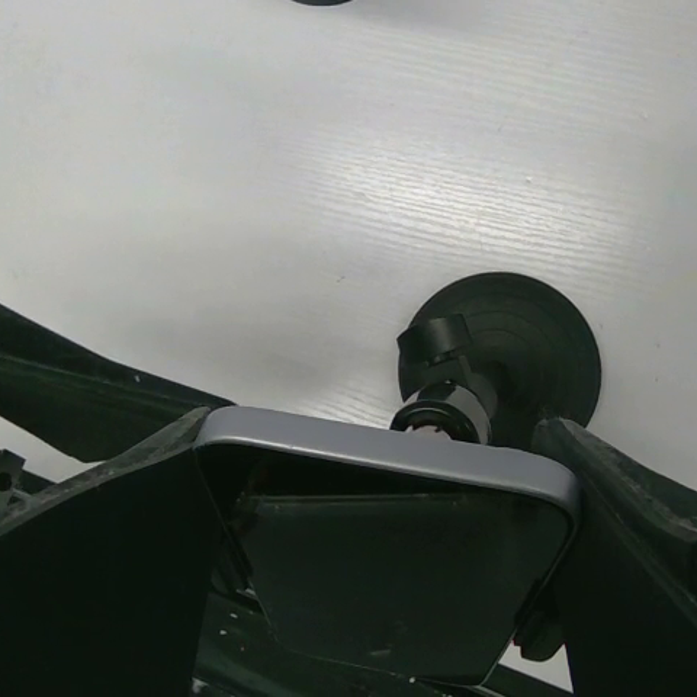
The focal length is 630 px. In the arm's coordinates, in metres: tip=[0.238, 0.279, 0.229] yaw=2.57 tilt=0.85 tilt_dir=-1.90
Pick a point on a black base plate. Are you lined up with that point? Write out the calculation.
Black base plate: pixel (533, 352)
Where the gripper would land if lowered straight down: (384, 422)
Offset right in the picture ≈ 0.025 m
Offset up in the picture ≈ 0.004 m
Picture right, in the arm's axes = (cos(yaw), sin(yaw)) = (cos(2.57), sin(2.57)) = (-0.841, 0.541)
Picture up, in the arm's axes = (-sin(yaw), cos(yaw)) = (-0.541, -0.841)
Move = offset right · picture right + offset up · picture up = 0.025 · (-0.841, 0.541) + 0.004 · (-0.541, -0.841) = (-0.023, 0.010) m
Goal = tip + move = (0.238, 0.279) + (-0.023, 0.010) = (0.215, 0.289) m
Distance to move = √((-0.023)² + 0.010²) = 0.025 m
Lined up (within 0.02 m)? 0.025 ≥ 0.02, so no
